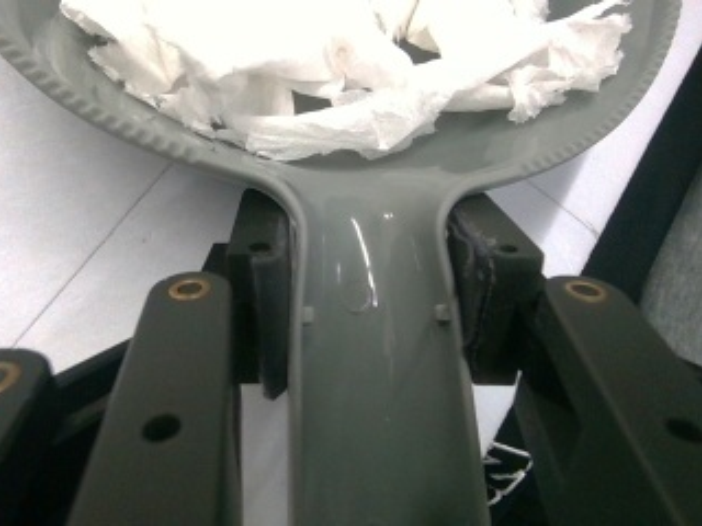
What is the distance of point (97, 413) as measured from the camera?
0.217 feet

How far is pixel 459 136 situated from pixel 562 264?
0.048 meters

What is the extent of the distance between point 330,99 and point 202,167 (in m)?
0.037

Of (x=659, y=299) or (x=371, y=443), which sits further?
(x=659, y=299)

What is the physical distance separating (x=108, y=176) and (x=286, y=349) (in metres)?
0.063

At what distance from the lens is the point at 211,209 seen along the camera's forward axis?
11.4 cm

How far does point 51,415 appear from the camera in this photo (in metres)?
0.060

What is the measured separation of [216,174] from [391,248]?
3.7 centimetres

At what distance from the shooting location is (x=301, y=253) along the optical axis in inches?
3.55

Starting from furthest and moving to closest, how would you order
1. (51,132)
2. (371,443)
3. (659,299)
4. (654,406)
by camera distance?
(659,299) → (51,132) → (371,443) → (654,406)

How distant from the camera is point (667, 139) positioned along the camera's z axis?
0.219 metres

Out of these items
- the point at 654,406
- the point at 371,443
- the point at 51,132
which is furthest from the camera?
the point at 51,132

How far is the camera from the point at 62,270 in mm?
104

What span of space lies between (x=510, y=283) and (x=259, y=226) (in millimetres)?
46

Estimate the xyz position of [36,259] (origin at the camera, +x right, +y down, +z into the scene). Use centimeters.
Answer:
(-7.1, -0.1, 10.3)

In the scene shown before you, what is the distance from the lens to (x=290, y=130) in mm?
104

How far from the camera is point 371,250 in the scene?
94mm

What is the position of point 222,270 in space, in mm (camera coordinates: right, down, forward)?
(-24, 1, 89)

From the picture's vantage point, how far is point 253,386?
10.4 centimetres

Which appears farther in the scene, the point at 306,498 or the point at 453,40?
the point at 453,40

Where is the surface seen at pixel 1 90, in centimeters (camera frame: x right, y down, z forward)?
(-8.3, -4.1, 10.8)

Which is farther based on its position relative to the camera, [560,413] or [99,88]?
[99,88]

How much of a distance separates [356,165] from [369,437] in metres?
0.059
